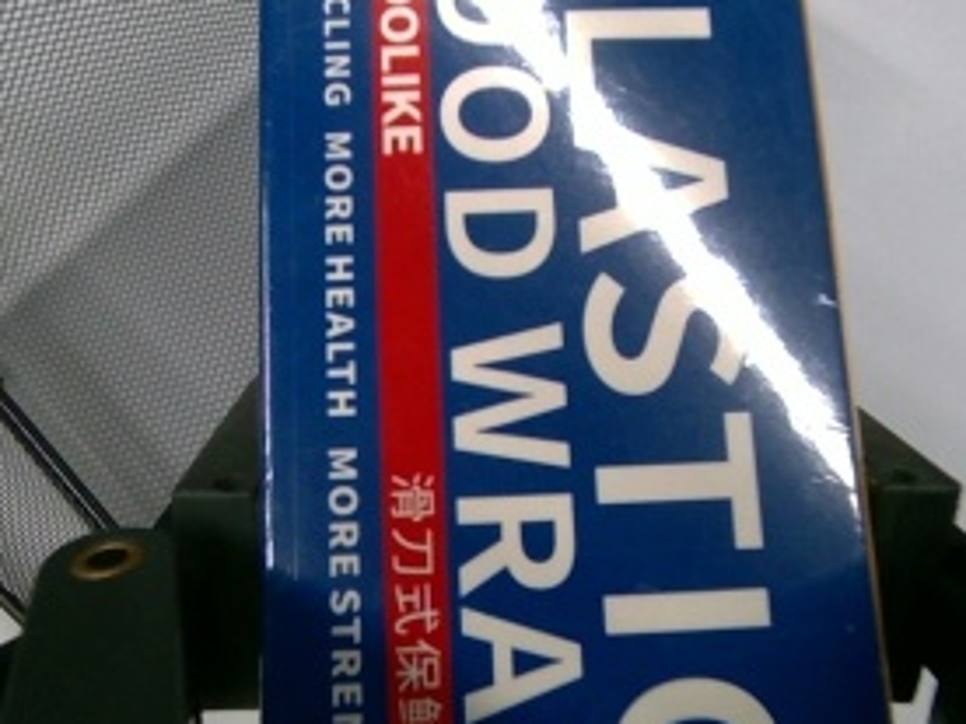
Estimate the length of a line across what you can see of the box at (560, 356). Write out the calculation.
True span ≈ 5.5 cm
Endpoints: (264, 356), (845, 356)
Apparent span = 845 - 264 = 581 px
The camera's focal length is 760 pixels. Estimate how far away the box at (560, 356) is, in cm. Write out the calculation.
Depth = focal length × true span / apparent span = 760 × 5.5 / 581 = 7.2 cm
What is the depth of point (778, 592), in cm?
6.9
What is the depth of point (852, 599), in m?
0.069
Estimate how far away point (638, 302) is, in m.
0.073
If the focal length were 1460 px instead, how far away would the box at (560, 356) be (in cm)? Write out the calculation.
Depth = focal length × true span / apparent span = 1460 × 5.5 / 581 = 13.8 cm
